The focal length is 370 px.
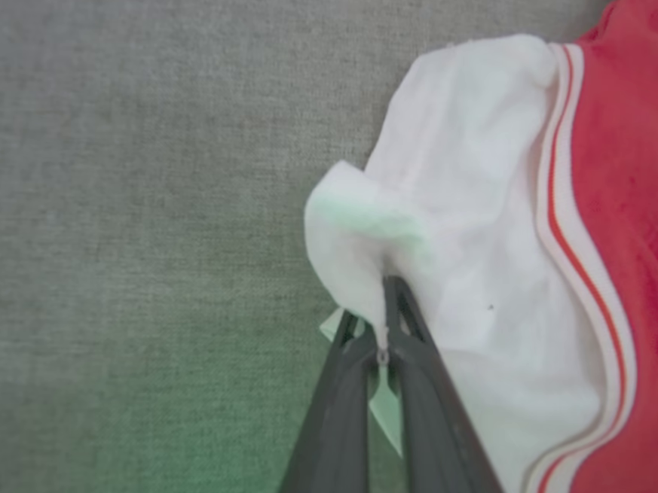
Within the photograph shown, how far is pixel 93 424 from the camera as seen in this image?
0.348 feet

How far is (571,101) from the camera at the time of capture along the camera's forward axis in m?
0.11

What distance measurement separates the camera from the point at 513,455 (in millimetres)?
96

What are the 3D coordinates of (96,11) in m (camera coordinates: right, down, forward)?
(-0.078, -0.079, 0.129)

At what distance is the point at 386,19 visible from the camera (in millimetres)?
134

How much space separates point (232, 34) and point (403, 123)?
0.07 metres

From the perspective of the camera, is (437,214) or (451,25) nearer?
(437,214)

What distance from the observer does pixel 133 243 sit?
11.1cm

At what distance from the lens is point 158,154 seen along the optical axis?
11.6 cm

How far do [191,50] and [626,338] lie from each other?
0.17 m

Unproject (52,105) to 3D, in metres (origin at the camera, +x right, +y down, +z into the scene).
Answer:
(-0.083, -0.043, 0.119)

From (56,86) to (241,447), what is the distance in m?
0.12

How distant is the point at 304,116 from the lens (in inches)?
4.79

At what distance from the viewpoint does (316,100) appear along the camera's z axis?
0.404 ft

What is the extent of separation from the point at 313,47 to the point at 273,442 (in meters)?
0.13

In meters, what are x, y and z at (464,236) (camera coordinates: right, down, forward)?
(0.038, -0.003, 0.101)

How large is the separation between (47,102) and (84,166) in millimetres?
26

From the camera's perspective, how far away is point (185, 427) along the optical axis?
0.11 metres
